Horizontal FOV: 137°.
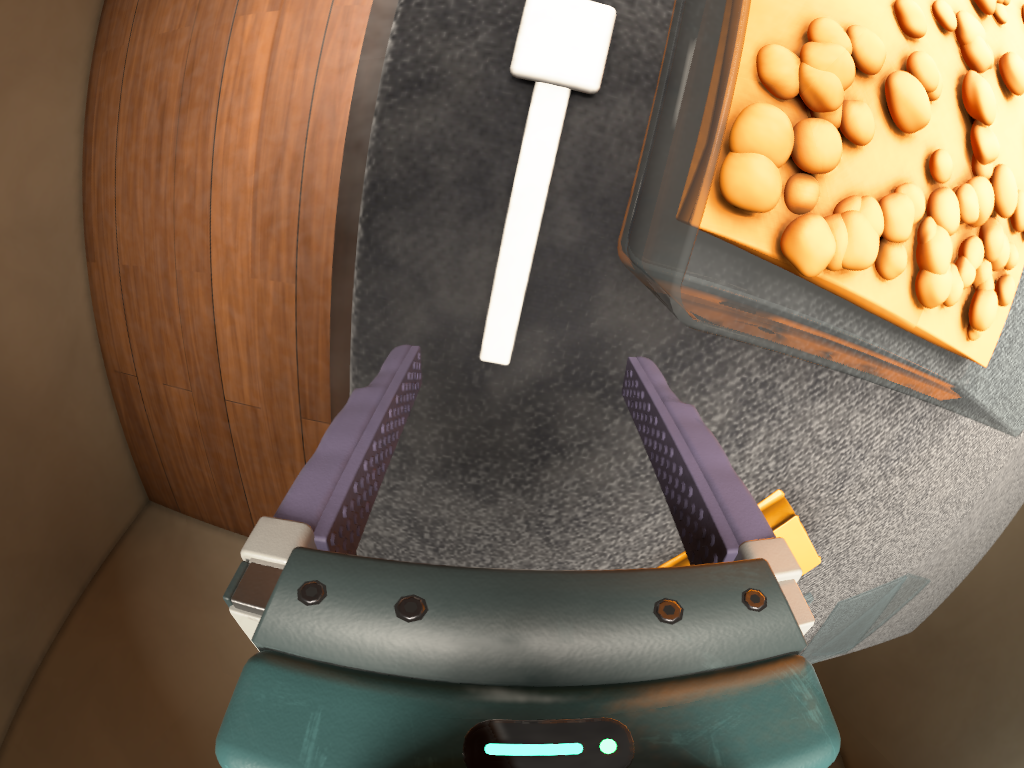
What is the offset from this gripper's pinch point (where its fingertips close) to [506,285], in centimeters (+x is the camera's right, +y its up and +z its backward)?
(-0.8, 4.7, -5.5)

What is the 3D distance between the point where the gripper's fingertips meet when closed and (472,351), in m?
0.085

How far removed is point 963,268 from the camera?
0.164m

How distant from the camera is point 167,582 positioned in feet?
3.676

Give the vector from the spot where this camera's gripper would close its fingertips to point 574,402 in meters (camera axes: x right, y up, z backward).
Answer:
(0.034, -0.017, -0.095)

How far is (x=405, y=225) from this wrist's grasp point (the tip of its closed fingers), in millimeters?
109

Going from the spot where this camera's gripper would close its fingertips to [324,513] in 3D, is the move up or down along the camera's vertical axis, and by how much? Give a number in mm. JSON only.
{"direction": "down", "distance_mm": 33}

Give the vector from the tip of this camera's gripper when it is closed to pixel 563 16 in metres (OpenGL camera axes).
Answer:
(0.020, 0.170, 0.017)

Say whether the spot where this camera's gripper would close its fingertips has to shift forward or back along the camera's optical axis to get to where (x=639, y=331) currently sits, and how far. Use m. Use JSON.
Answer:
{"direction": "forward", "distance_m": 0.072}

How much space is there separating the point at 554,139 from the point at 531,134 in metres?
0.012

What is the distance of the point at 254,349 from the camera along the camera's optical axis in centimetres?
104.3

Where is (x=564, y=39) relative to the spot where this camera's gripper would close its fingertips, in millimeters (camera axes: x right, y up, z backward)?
(20, 159, 11)

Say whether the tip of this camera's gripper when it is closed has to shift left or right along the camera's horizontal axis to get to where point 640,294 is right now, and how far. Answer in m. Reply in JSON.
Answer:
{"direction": "right", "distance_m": 0.067}

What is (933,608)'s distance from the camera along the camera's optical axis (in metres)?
0.524

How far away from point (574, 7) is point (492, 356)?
0.640 ft

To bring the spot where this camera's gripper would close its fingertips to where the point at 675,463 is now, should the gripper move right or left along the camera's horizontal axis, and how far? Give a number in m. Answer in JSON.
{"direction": "right", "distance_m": 0.040}

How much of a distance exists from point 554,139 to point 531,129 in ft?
0.040

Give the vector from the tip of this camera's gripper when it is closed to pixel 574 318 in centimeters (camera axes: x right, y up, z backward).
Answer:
(3.0, 3.1, -6.9)

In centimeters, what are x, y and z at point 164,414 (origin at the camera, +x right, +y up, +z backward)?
(-122.7, -10.8, -115.9)

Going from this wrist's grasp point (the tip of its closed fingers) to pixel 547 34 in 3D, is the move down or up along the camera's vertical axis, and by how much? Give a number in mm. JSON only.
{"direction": "up", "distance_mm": 161}
